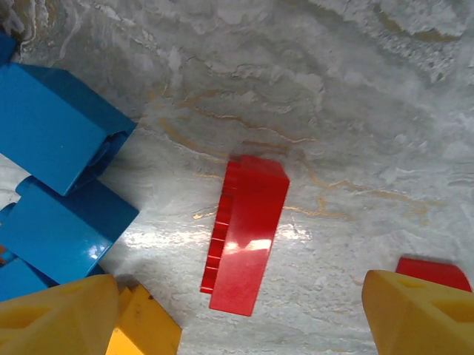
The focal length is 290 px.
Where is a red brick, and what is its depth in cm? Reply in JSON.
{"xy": [248, 233], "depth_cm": 11.3}
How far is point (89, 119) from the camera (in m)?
0.102
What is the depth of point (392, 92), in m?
0.129
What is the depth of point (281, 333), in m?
0.166
